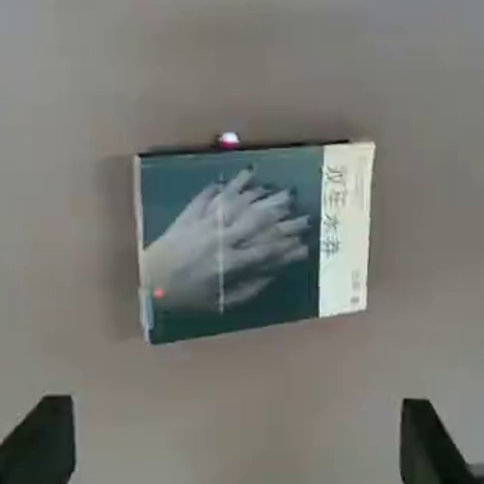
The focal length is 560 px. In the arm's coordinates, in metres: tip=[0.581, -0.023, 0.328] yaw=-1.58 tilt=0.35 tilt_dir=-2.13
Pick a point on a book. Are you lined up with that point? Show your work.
Book: pixel (254, 235)
Spot straight below the gripper: (149, 180)
Error right in the picture ~ 0.086 m
Error up in the picture ~ -0.057 m
Picture right, in the arm's axes = (cos(yaw), sin(yaw)) = (cos(-1.58), sin(-1.58)) = (-0.009, -1.000)
Picture up, in the arm's axes = (-sin(yaw), cos(yaw)) = (1.000, -0.009)
Move = error right * picture right + error up * picture up = 0.086 * (-0.009, -1.000) + (-0.057) * (1.000, -0.009) = (-0.058, -0.085) m
Goal = tip + move = (0.581, -0.023) + (-0.058, -0.085) = (0.523, -0.108) m
Distance to move = sqrt((-0.058)**2 + (-0.085)**2) = 0.103 m
Lined up (within 0.02 m)? 0.103 >= 0.02, so no
